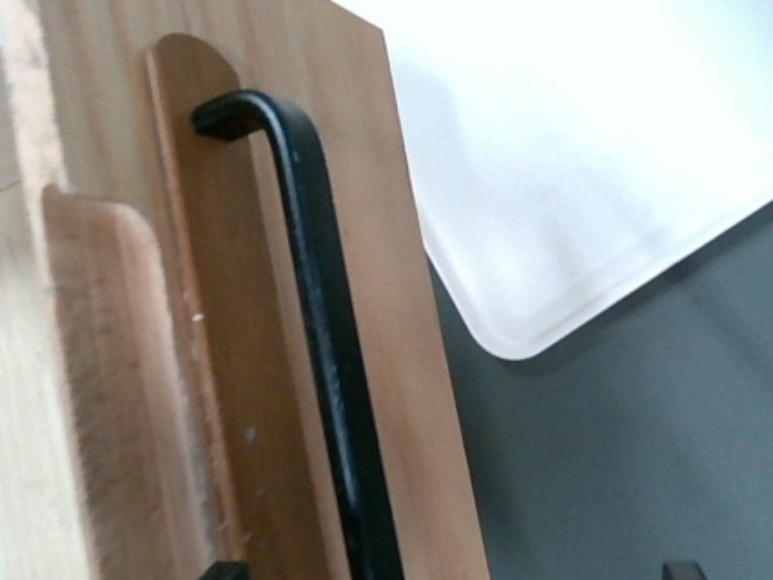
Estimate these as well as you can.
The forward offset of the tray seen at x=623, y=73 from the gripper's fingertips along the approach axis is 26.0 centimeters.
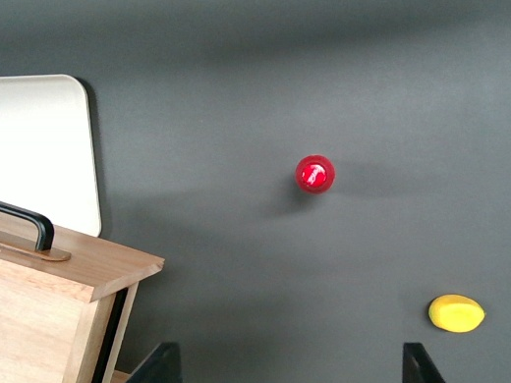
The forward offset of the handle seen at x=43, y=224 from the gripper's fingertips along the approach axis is 19.2 centimeters.
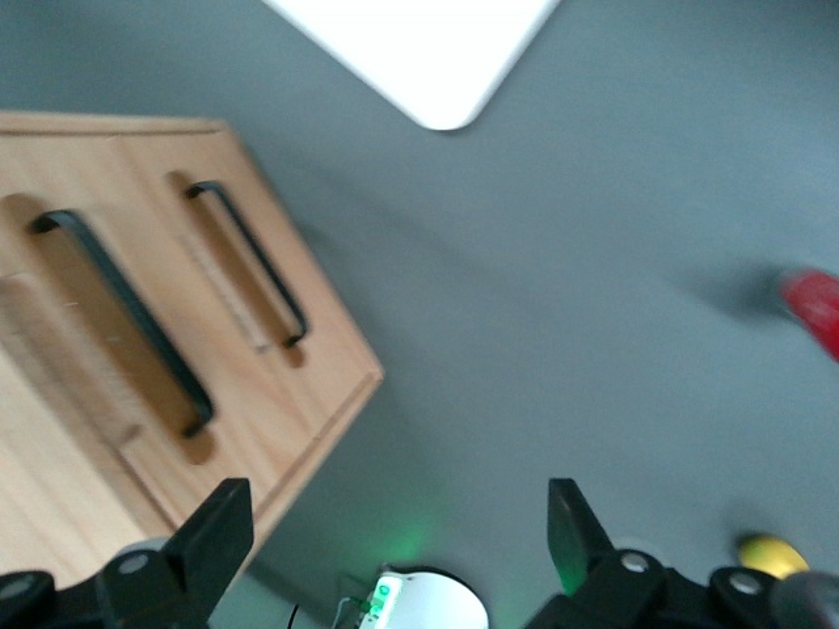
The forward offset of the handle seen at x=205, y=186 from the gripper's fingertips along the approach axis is 31.7 centimeters.
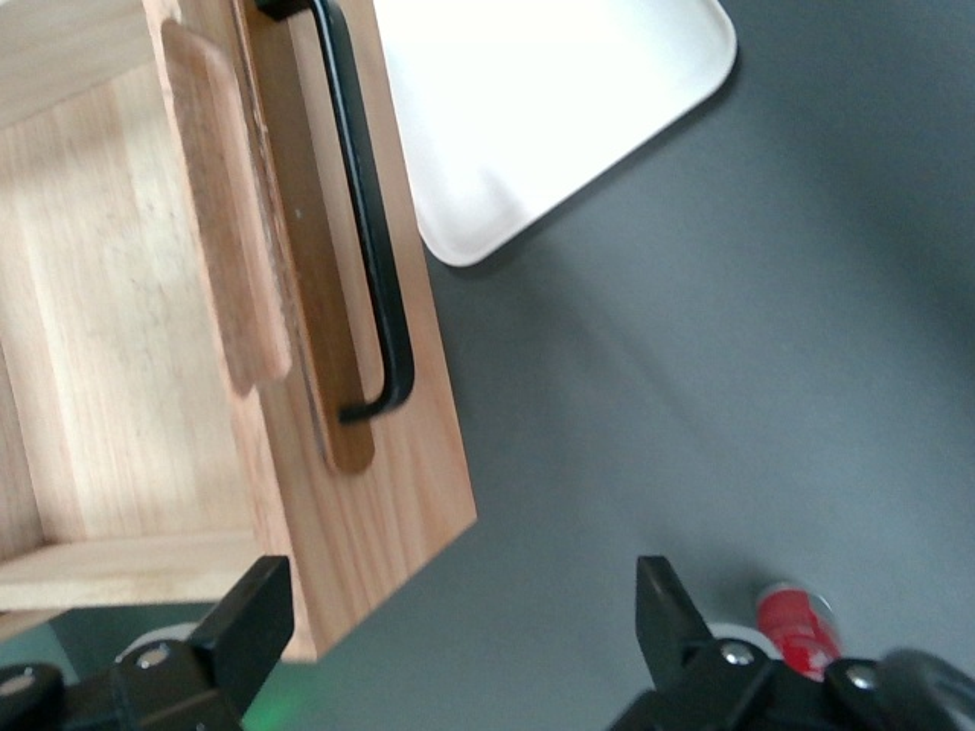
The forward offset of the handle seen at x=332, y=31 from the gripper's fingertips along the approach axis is 7.7 centimeters.
